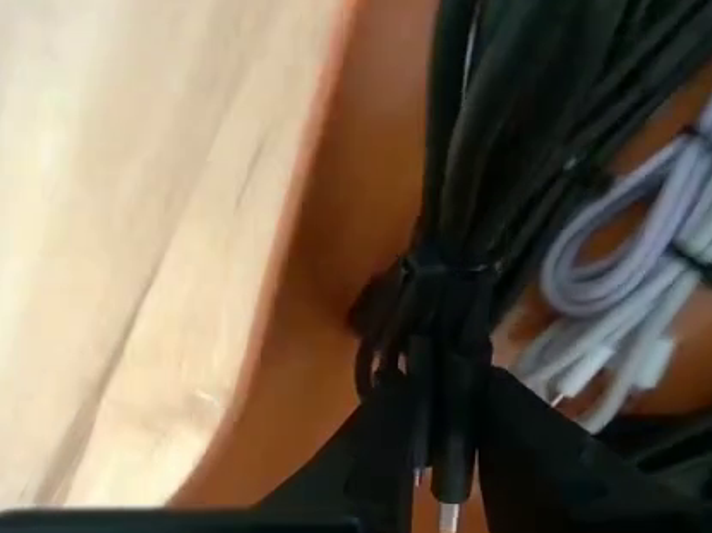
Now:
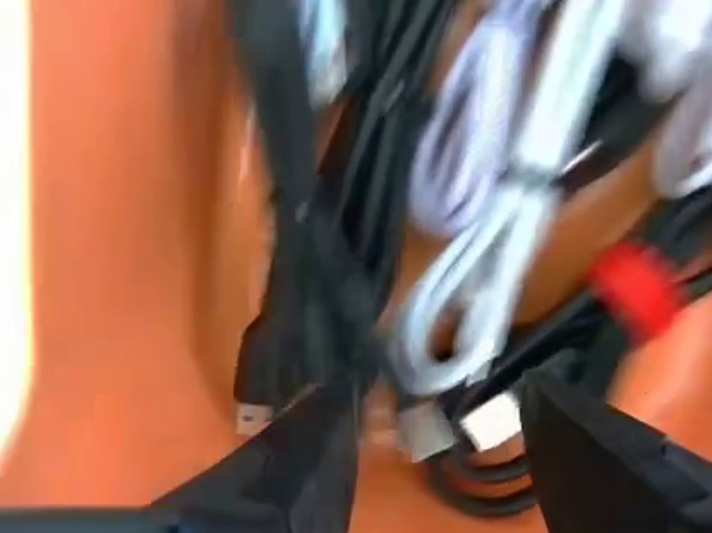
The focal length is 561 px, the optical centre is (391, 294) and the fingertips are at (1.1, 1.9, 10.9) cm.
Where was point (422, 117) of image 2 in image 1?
[595, 191]
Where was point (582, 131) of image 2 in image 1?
out of view
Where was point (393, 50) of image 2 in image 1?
[594, 118]
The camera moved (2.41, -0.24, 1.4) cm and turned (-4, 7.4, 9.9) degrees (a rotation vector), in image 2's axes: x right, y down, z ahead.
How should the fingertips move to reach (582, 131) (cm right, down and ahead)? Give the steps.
Match in image 1: out of view, so can't triangulate
Depth ≈ 13.0 cm
Right of the camera = (x - centre x) · depth / focal length = (582 - 391) · 13.0 / 561 = 4.4 cm
Down from the camera = (y - centre y) · depth / focal length = (131 - 294) · 13.0 / 561 = -3.8 cm
From the fingertips = (right, down, depth) - fingertips = (4.4, -3.8, 13.0) - (1.1, 1.9, 10.9) = (3.3, -5.7, 2.1) cm
If I closed now, would that point be between the fingertips? no
